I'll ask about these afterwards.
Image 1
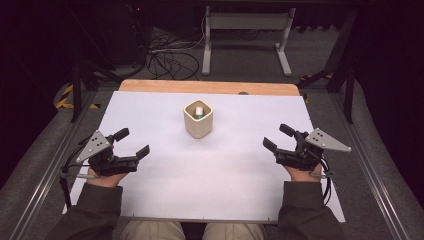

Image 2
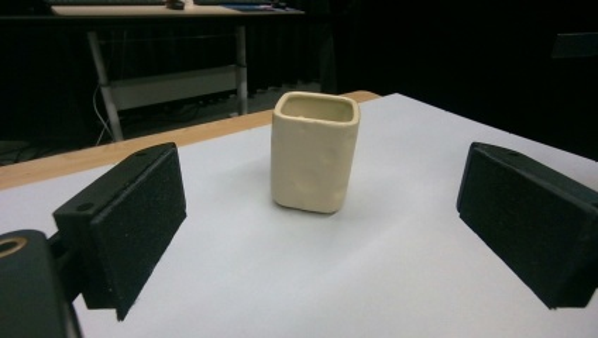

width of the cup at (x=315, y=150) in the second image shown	80 millimetres
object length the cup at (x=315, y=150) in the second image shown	128 millimetres
